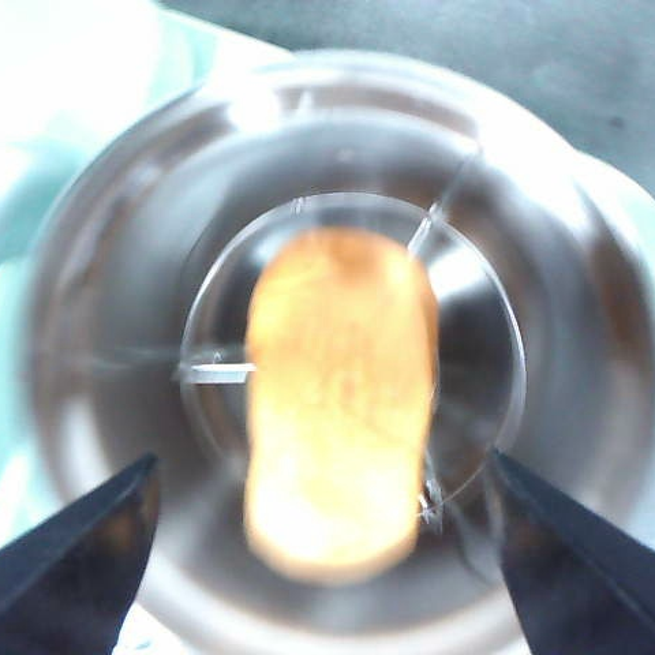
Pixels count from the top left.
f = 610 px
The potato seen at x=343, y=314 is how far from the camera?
15.5 centimetres
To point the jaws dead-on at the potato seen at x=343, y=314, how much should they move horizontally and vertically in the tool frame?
right: 0.4 centimetres; up: 1.9 centimetres
